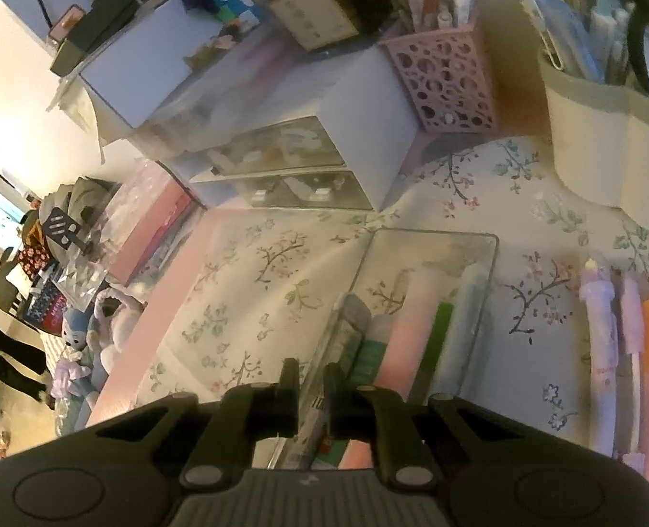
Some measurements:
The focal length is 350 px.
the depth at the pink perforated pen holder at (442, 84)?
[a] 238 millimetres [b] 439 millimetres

a

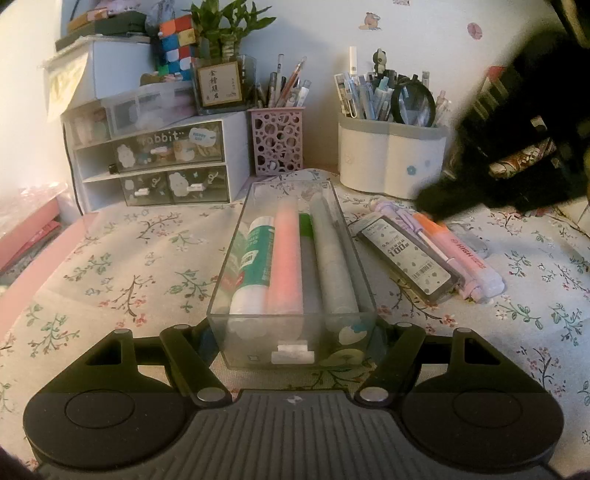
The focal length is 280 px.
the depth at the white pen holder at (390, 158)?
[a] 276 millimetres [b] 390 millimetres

a

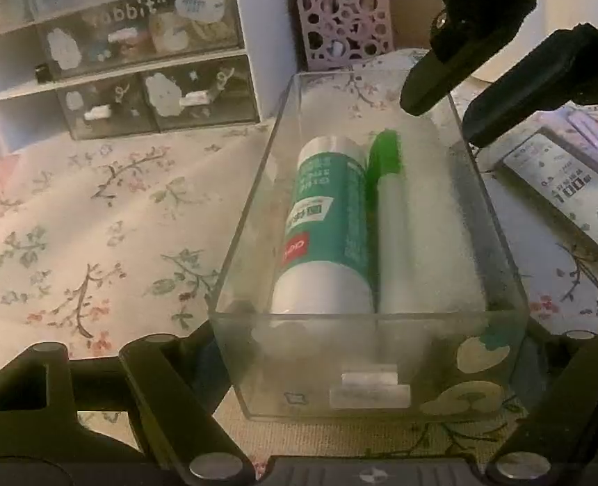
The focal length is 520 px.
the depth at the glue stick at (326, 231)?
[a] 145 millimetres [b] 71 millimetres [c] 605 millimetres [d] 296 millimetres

a

